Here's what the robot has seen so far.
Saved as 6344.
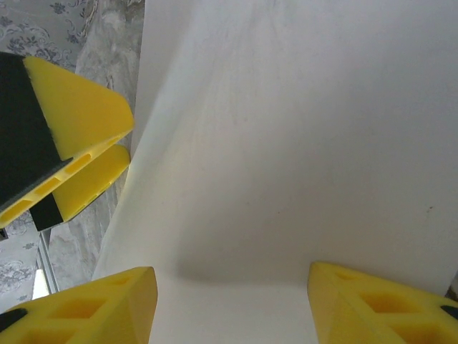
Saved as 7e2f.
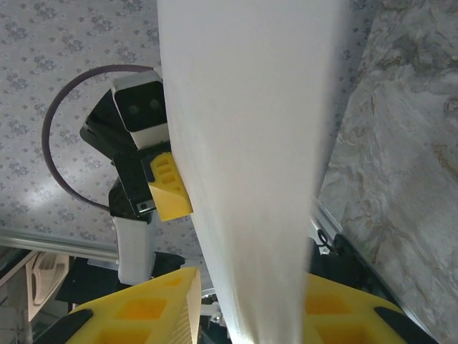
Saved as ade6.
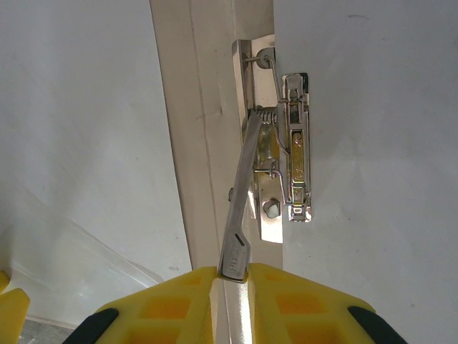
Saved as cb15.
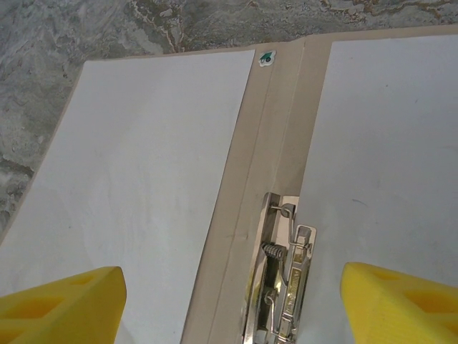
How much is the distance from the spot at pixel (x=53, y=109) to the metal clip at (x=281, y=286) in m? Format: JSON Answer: {"result_m": 0.327}
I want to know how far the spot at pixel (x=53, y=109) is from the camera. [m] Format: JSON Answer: {"result_m": 0.331}
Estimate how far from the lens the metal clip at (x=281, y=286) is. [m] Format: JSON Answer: {"result_m": 0.159}
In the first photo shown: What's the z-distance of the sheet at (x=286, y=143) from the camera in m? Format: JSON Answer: {"result_m": 0.108}
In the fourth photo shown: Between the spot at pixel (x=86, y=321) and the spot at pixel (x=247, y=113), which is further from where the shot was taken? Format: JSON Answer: {"result": "spot at pixel (x=247, y=113)"}
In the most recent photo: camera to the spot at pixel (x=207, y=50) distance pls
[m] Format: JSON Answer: {"result_m": 0.229}
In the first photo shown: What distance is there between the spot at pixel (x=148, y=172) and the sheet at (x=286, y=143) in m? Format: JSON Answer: {"result_m": 0.110}
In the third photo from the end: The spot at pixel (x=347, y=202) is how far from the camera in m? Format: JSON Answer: {"result_m": 0.592}
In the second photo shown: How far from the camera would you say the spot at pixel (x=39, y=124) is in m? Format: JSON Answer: {"result_m": 0.716}
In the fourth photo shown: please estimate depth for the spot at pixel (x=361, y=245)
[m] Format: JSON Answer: {"result_m": 0.145}
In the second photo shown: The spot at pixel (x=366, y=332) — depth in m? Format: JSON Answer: {"result_m": 0.057}
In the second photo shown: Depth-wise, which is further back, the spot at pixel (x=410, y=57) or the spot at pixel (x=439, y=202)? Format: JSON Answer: {"result": "spot at pixel (x=410, y=57)"}
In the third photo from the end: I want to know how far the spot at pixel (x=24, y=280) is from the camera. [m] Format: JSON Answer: {"result_m": 2.981}
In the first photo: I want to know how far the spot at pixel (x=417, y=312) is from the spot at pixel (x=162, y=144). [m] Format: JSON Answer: {"result_m": 0.148}
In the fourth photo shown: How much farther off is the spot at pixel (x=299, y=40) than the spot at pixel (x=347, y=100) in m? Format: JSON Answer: {"result_m": 0.025}
